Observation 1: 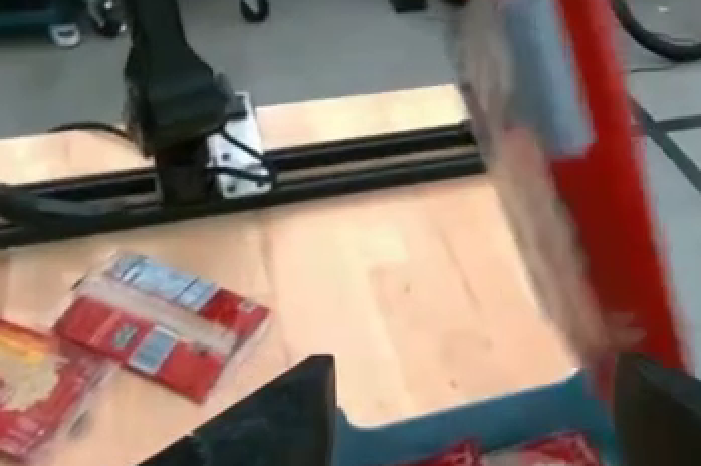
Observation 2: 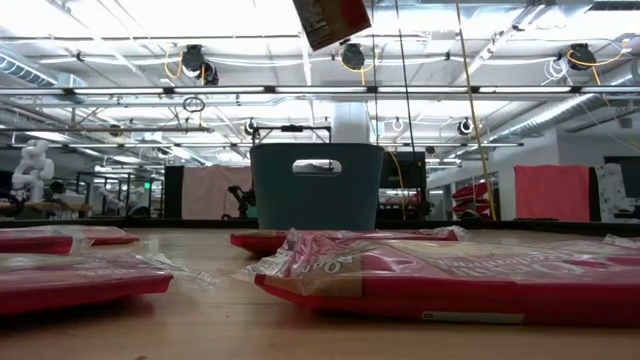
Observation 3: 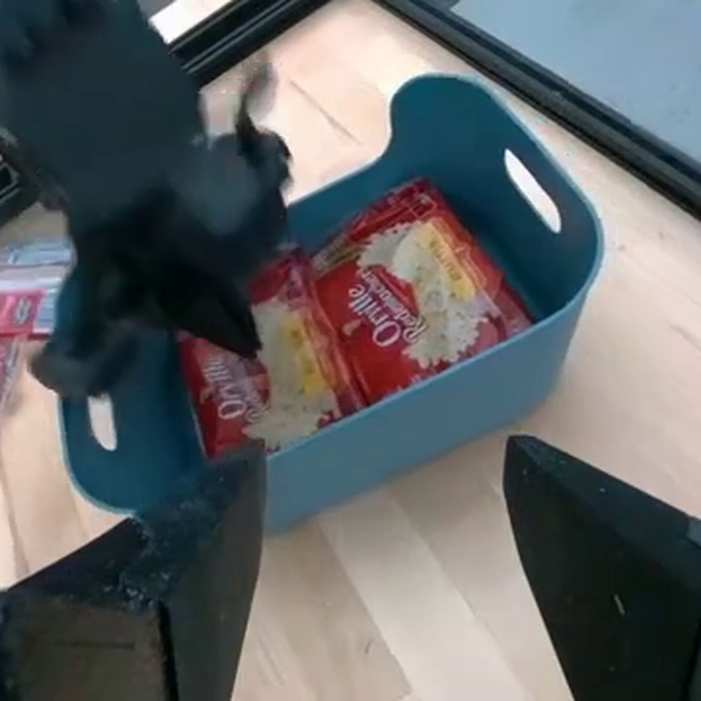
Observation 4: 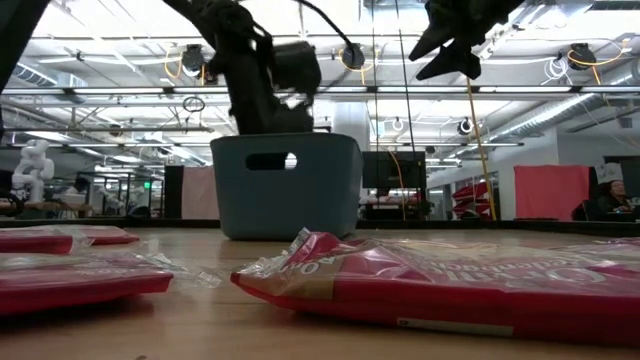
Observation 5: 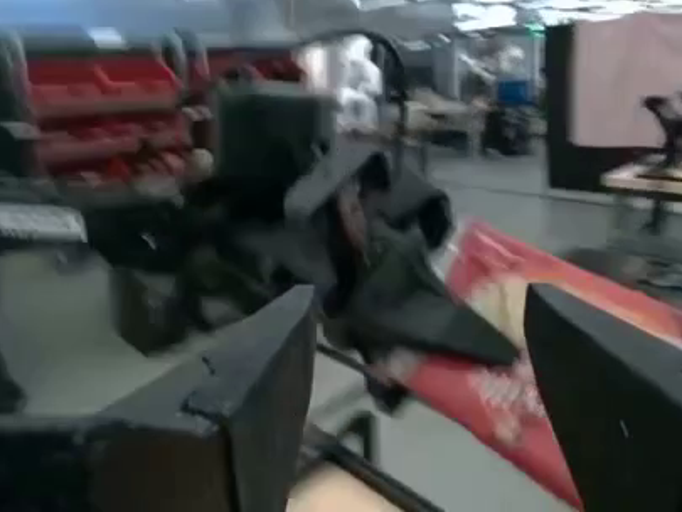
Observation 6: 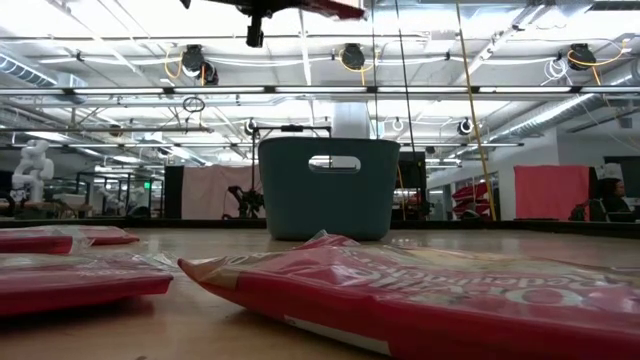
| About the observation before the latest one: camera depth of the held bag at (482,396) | 0.237m |
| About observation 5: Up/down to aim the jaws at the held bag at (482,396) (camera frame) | down |
